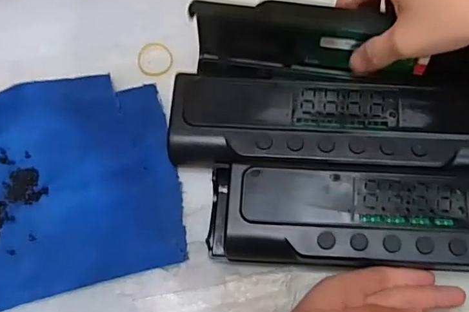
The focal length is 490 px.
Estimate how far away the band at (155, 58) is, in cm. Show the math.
Opposite edges: (137, 60), (173, 60)
Real span: about 3.0 cm
Apparent span = 173 - 137 = 36 px
Depth = focal length * real span / apparent span = 490 * 3.0 / 36 = 40.8 cm
